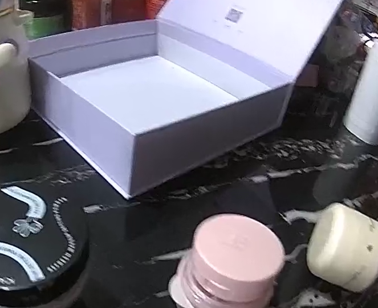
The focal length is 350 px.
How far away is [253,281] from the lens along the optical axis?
163 millimetres

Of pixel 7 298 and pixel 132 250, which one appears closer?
pixel 7 298

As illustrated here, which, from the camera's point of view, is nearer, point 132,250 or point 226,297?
point 226,297

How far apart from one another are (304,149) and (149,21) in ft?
0.89

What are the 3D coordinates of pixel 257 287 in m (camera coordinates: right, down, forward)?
(0.037, 0.064, 0.166)

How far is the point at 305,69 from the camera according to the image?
1.733 feet

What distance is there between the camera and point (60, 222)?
0.503 feet

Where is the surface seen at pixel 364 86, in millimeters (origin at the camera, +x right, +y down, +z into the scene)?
(237, -95, 420)

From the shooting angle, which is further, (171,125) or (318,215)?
(318,215)

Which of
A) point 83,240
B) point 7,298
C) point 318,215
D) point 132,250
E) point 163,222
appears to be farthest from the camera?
point 318,215

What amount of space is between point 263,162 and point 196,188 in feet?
0.29

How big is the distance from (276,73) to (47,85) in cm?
24.5

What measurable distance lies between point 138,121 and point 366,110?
11.86 inches

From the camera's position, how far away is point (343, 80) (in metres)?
0.53

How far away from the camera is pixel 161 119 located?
365 mm

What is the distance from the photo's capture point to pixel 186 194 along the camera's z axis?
0.28m

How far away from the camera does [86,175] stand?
0.28 metres

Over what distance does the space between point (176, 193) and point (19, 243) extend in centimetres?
15.9

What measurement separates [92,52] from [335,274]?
0.37 m

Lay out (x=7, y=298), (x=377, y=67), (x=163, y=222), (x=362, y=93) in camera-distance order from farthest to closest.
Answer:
(x=362, y=93)
(x=377, y=67)
(x=163, y=222)
(x=7, y=298)

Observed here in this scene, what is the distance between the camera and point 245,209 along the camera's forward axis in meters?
0.29

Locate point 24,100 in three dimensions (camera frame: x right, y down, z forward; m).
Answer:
(-0.154, -0.056, 0.308)

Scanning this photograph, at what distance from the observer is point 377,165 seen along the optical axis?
401mm
